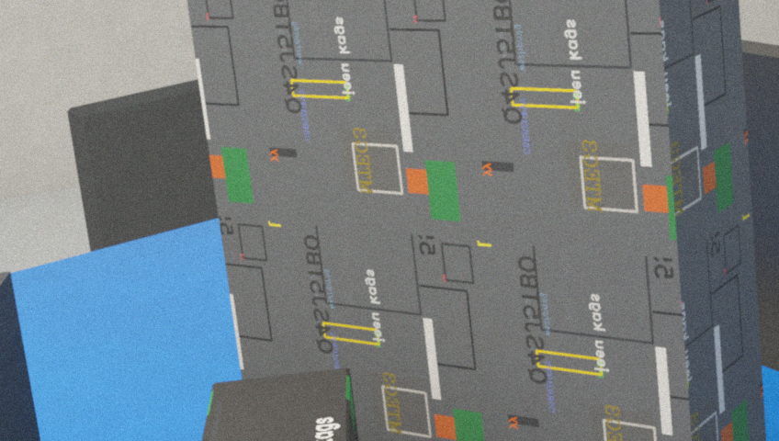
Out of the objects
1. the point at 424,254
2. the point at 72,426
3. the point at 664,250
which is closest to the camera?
the point at 664,250

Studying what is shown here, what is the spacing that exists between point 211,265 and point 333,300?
49.9cm

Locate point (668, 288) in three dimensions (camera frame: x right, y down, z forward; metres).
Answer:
(0.088, 0.021, 0.590)

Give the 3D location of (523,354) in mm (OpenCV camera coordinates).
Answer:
(45, 45, 631)

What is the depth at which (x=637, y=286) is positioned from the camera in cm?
59.6

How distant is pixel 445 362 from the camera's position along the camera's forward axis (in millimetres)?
651

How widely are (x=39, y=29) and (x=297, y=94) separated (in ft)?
11.288

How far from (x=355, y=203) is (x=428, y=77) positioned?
0.195 feet

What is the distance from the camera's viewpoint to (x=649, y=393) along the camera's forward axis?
606mm

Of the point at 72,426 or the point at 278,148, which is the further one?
the point at 72,426

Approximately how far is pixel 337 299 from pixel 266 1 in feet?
0.360

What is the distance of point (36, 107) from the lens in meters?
4.040

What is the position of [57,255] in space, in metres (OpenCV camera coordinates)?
(-0.640, 0.068, 3.602)

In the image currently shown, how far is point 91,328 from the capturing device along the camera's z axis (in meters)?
1.073

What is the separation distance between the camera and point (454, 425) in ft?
2.158

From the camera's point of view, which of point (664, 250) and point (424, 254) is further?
point (424, 254)

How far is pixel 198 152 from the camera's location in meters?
2.205

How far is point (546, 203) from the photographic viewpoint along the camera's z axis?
1.992ft

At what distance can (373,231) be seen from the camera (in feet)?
2.142

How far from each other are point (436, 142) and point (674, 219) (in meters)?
0.089

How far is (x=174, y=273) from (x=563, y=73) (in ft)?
1.982

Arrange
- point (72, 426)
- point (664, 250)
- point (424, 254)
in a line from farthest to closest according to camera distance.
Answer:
1. point (72, 426)
2. point (424, 254)
3. point (664, 250)

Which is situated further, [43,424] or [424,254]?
[43,424]
